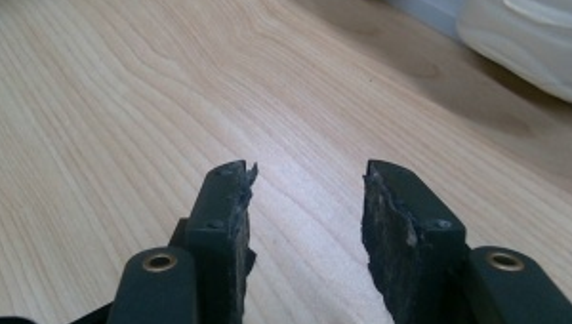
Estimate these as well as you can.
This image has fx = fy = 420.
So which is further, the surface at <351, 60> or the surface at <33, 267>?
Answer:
the surface at <351, 60>
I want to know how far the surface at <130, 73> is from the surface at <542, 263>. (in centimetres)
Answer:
21 centimeters
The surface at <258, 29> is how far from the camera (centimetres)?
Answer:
24 centimeters
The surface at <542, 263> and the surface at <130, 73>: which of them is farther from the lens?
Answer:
the surface at <130, 73>
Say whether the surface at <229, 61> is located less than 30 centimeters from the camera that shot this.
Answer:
yes
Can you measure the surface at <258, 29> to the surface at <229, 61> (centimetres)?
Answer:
3 centimeters
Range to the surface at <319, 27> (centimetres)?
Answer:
23 centimeters
